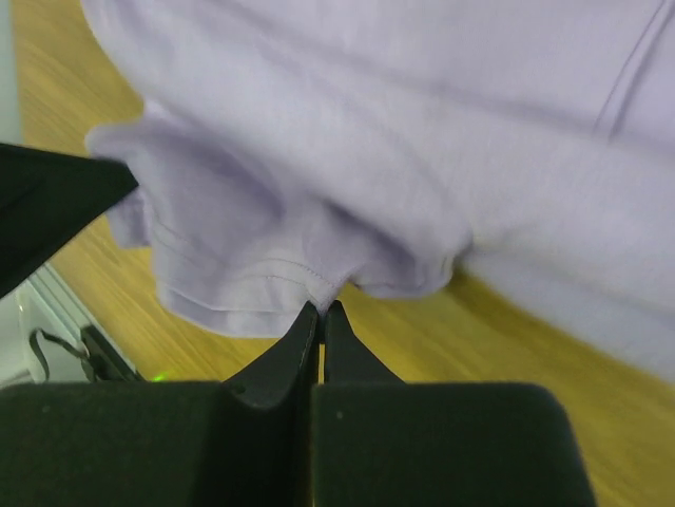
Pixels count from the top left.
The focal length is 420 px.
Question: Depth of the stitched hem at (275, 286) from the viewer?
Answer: The camera is 179 millimetres from the stitched hem at (275, 286).

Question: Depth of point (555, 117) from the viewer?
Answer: The camera is 121 millimetres from point (555, 117).

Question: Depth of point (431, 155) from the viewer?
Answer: The camera is 139 millimetres from point (431, 155).

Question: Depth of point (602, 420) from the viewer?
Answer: The camera is 142 millimetres from point (602, 420).

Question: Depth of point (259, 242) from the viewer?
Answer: The camera is 187 millimetres from point (259, 242).

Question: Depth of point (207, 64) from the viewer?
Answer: The camera is 169 millimetres from point (207, 64).

